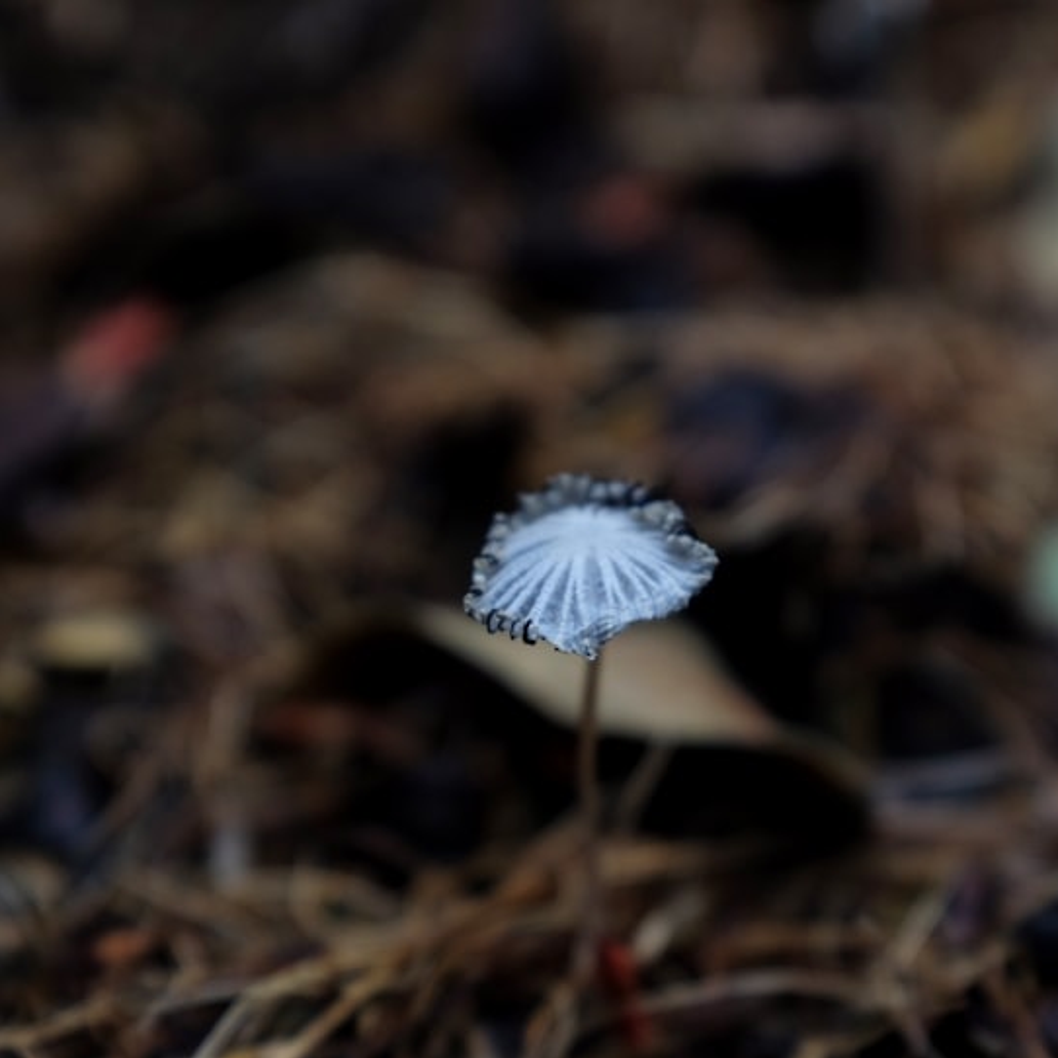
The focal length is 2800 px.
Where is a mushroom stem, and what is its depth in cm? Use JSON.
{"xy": [592, 828], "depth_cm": 17.2}
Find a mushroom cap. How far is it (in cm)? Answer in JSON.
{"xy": [586, 565], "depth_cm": 15.9}
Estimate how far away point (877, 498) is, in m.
0.219
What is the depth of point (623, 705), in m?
0.186
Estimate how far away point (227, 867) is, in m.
0.192
